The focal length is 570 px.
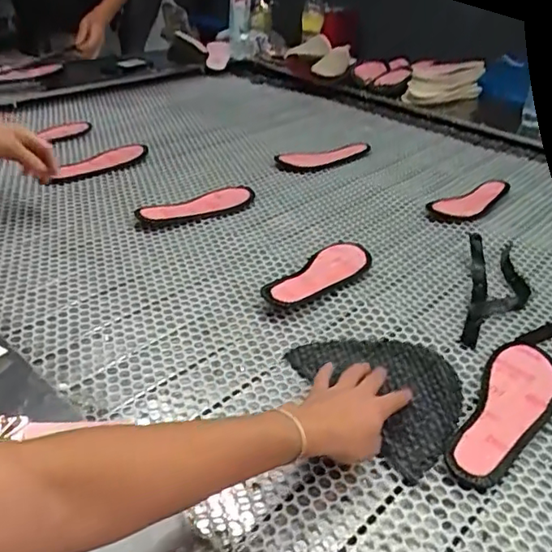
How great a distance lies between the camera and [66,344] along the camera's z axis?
2.227 feet

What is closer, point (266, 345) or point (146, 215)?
point (266, 345)

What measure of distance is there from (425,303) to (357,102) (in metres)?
0.900

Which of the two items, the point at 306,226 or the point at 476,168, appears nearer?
the point at 306,226

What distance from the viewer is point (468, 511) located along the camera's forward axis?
1.717 feet

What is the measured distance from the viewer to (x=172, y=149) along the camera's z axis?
1212mm

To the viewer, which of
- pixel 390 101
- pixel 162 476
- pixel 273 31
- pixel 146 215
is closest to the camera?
pixel 162 476

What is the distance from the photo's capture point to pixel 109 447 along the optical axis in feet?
1.211

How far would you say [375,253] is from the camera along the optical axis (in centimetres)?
89.6

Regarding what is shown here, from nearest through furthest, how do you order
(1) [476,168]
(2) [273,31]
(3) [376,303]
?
(3) [376,303], (1) [476,168], (2) [273,31]

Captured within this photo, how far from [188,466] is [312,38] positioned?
1553 millimetres

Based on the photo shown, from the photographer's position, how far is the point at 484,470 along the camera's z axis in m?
0.552

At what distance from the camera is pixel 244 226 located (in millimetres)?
952

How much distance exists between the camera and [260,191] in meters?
1.061

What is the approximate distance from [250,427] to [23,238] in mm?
607

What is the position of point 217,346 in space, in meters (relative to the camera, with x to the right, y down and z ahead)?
(-0.072, 0.085, 0.699)

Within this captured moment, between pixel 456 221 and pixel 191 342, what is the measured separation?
0.529m

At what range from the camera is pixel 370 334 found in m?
0.730

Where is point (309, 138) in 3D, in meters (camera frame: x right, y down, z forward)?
(0.077, -0.314, 1.309)

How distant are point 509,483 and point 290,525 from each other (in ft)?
0.711

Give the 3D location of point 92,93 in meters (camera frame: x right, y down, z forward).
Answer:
(-0.492, -0.490, 1.544)

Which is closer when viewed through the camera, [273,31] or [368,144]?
[368,144]

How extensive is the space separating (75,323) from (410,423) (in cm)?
41.6
